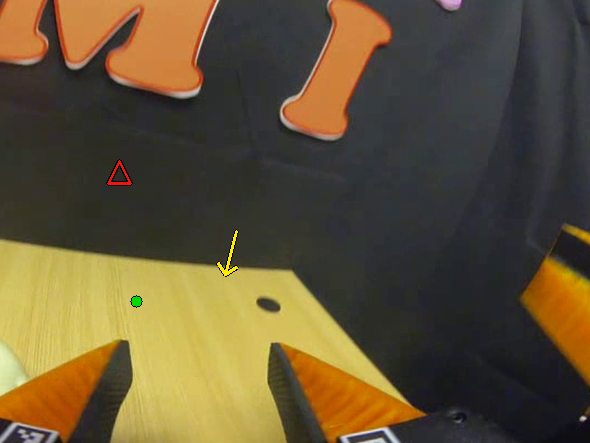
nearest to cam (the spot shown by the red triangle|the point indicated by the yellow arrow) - the spot shown by the red triangle
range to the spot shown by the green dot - 56 cm
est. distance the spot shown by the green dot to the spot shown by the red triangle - 26 cm
